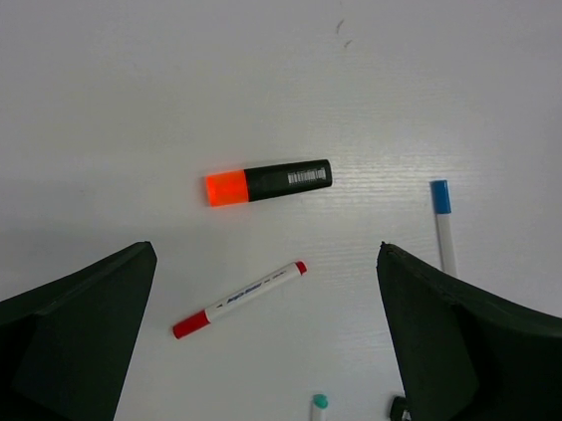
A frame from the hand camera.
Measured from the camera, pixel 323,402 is 0.344 metres away.
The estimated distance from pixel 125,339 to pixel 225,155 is 0.222 metres.
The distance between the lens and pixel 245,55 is 0.327 metres.
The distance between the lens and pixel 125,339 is 0.123 metres.
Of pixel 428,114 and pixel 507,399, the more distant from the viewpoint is pixel 428,114.
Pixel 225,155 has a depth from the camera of 0.328 metres.
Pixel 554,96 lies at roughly 0.368 metres from the camera.
